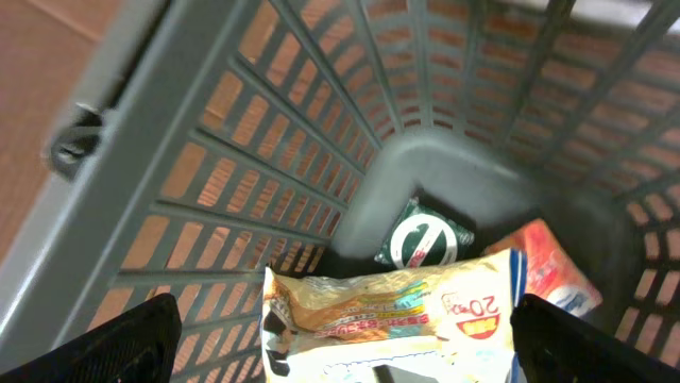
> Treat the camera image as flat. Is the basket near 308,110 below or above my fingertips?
The basket near 308,110 appears above the fingertips in the camera image.
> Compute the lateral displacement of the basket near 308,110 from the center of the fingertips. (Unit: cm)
About 2.1 centimetres to the left.
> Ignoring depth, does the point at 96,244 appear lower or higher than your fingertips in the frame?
In the frame, the point at 96,244 appears higher than the fingertips.
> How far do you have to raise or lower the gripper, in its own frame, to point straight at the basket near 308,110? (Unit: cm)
The up/down offset of the basket near 308,110 from the tool axis, in the tool frame, is 2.3 centimetres up.
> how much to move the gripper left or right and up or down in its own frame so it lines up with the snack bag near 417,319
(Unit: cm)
Shift 5.2 centimetres to the right and 11.2 centimetres down.
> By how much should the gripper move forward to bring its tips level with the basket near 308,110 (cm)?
14.6 centimetres.
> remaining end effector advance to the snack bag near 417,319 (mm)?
105 millimetres forward.
